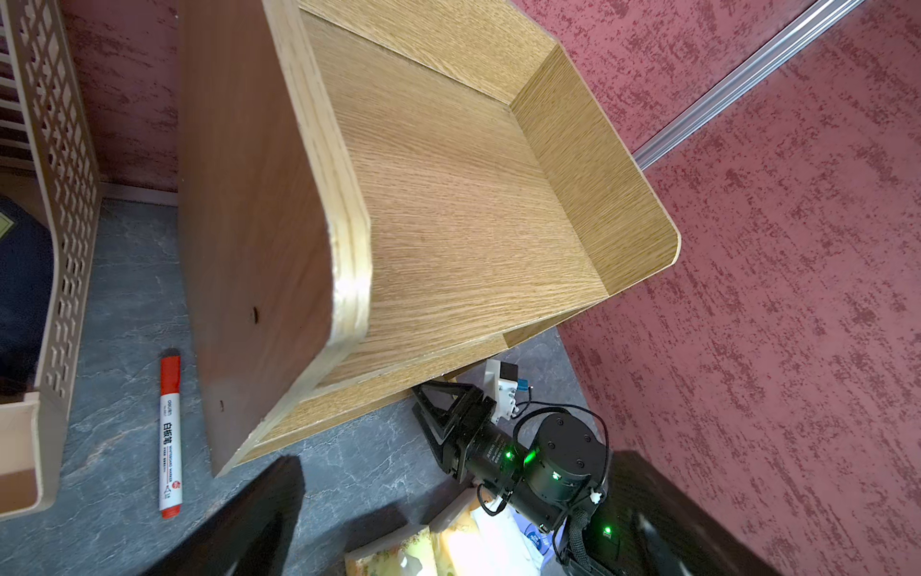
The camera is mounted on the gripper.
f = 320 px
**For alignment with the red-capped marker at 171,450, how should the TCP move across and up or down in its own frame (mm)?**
It's 281mm left and 191mm down in the gripper's frame.

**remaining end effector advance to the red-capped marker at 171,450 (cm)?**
Roughly 15.2cm ahead of the tips.

